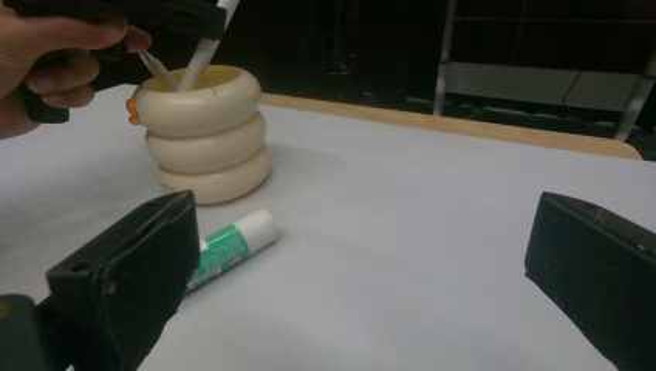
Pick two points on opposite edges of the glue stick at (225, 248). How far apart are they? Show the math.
Physical span ≈ 2.4 cm
Endpoints: (216, 232), (234, 263)
Span in pixels = √((234 - 216)² + (263 - 232)²) = 36 px
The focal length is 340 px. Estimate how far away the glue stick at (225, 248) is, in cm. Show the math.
Distance from the camera = focal length × physical span / span in pixels = 340 × 2.4 / 36 = 22.7 cm
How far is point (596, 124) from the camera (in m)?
1.665
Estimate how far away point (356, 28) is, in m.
1.853
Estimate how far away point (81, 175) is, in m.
0.351
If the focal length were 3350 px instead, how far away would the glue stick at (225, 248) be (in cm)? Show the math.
Distance from the camera = focal length × physical span / span in pixels = 3350 × 2.4 / 36 = 223.3 cm
